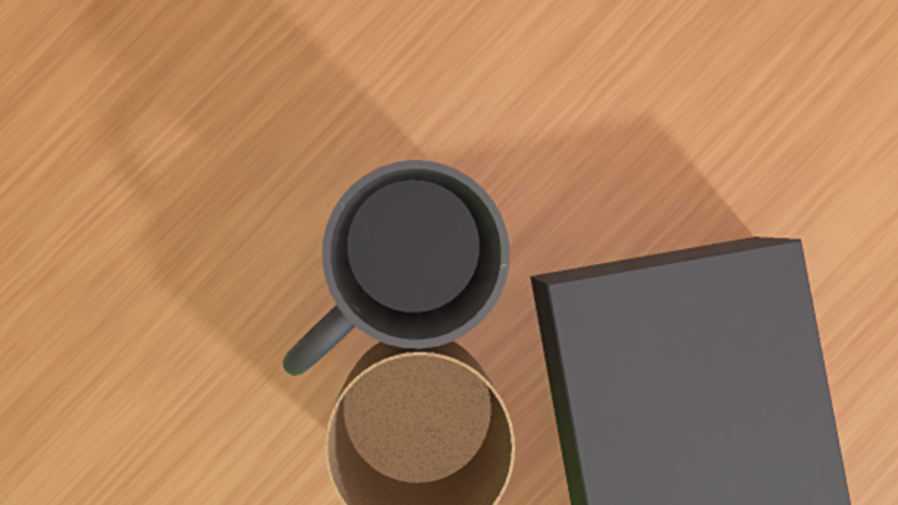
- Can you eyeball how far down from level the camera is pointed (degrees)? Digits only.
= 87
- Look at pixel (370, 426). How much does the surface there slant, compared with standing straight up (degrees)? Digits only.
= 90
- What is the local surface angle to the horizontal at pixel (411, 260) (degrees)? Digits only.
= 0
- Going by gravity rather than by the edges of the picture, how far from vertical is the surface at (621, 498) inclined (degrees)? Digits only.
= 90
